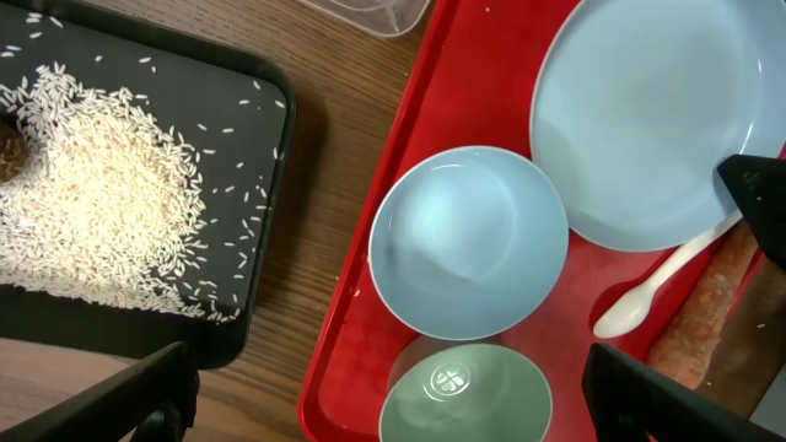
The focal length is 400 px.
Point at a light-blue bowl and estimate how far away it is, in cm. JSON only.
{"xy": [468, 243], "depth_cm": 28.0}
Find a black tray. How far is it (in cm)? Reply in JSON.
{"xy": [42, 318], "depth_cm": 24.2}
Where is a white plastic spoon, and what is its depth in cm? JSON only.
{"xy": [623, 317], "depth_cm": 30.6}
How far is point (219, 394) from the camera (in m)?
0.29
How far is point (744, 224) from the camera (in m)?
0.30
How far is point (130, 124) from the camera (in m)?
0.23
